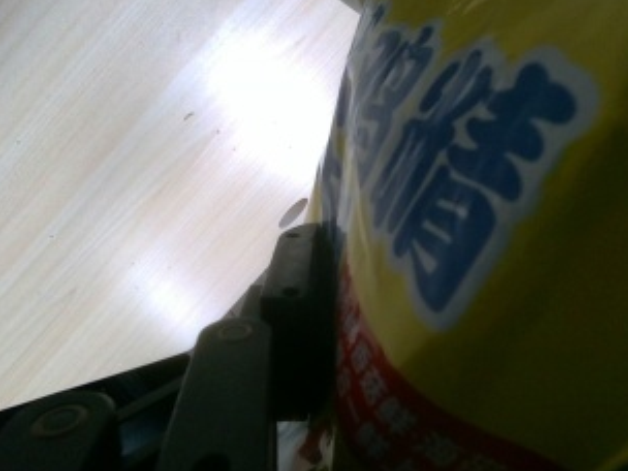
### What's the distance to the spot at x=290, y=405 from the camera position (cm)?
9.0cm

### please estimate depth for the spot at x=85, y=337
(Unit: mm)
247mm

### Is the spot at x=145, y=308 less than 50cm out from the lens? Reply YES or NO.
YES

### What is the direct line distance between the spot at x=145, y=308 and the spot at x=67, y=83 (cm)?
12.8cm

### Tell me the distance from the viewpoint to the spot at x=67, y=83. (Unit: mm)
180mm

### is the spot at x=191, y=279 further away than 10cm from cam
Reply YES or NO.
YES

